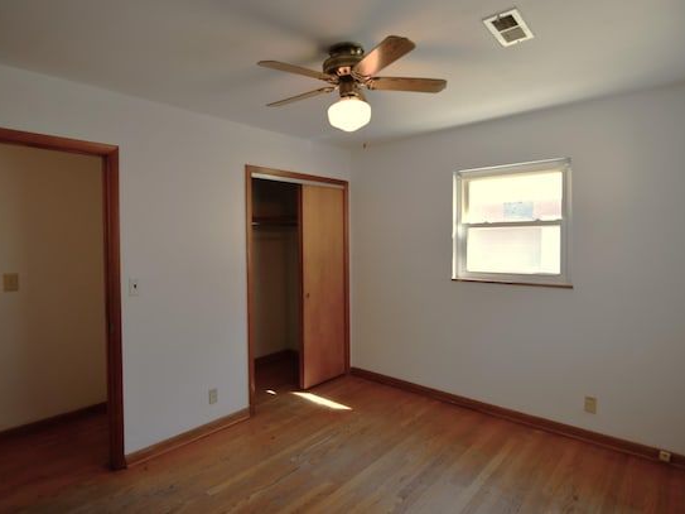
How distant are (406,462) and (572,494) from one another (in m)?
0.95

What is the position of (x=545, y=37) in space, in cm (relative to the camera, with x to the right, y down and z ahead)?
(95, -103, 187)

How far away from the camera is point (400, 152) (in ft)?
12.5

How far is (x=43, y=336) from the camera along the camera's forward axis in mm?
3038

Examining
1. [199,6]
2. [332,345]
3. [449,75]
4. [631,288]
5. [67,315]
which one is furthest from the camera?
[332,345]

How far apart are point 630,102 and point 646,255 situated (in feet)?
3.32

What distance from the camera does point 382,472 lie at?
2.52 meters

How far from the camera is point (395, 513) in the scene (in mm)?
2147

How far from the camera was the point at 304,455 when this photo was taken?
2.71m

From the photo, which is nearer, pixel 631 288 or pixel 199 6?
pixel 199 6

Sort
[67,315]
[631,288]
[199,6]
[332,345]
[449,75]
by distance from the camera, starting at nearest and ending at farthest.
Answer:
[199,6] < [449,75] < [631,288] < [67,315] < [332,345]

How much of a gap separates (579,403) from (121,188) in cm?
352

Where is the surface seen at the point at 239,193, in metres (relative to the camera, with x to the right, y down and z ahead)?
(-0.84, -0.51, 3.17)

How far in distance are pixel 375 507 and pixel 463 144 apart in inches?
110

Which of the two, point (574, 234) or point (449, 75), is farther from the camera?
point (574, 234)

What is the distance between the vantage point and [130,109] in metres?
2.53

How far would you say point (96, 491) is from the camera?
2272 millimetres

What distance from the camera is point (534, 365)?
311 cm

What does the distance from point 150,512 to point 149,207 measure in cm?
182

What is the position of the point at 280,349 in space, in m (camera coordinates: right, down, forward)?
(-0.78, 1.16, 4.93)

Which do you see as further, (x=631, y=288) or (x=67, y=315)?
(x=67, y=315)

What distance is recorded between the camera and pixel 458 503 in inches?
88.1

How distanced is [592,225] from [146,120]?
316 cm
